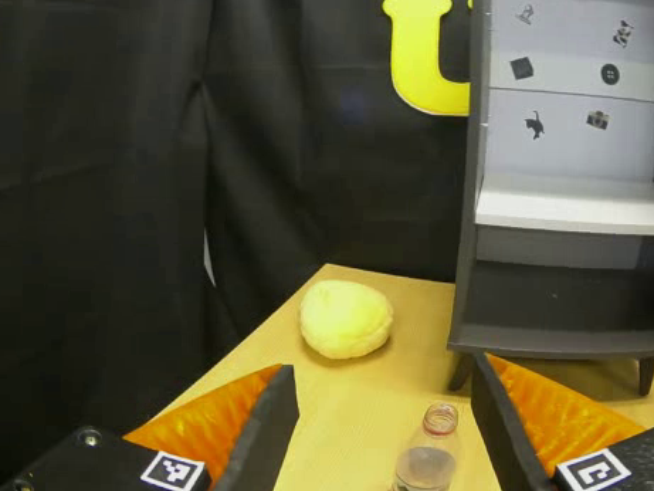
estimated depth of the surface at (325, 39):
0.974m
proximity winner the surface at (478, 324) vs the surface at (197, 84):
the surface at (478, 324)
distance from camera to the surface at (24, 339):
0.908m
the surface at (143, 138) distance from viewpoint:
1.090m
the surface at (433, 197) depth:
0.998m
